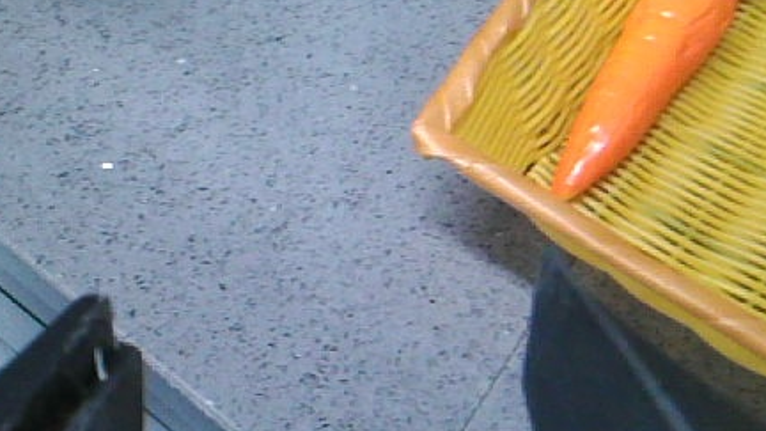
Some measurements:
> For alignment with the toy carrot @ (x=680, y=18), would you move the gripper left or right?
Right.
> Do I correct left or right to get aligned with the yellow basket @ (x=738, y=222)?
Right.
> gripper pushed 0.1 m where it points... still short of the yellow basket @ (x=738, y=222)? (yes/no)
Yes.
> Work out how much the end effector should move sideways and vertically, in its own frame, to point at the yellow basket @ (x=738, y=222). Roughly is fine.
Right: 7 in / down: 4 in.
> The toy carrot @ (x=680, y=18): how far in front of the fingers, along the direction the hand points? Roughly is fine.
Roughly 10 in.
